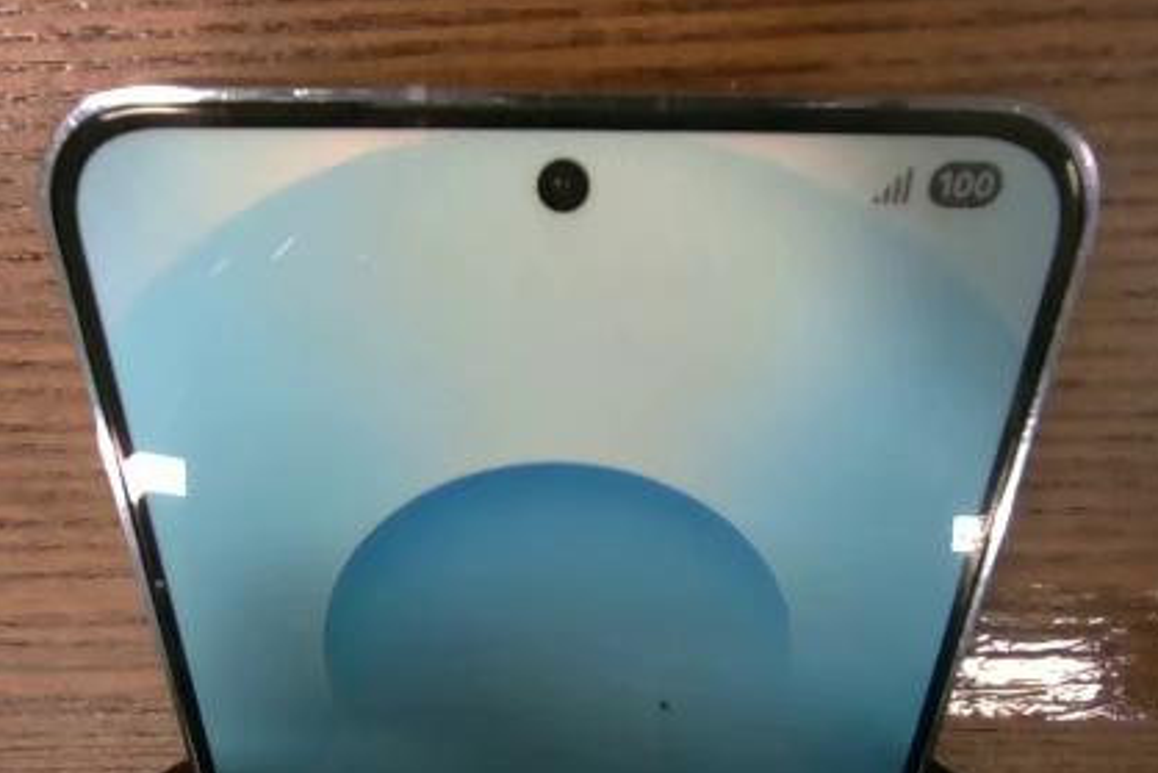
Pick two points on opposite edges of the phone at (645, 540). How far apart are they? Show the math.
Actual size ≈ 8.0 cm
Opposite edges: (127, 535), (994, 544)
Apparent size = √((994 - 127)² + (544 - 535)²) = 867 px
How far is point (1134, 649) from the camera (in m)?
0.095
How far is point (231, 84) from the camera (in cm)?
7.3
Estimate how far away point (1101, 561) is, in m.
0.091
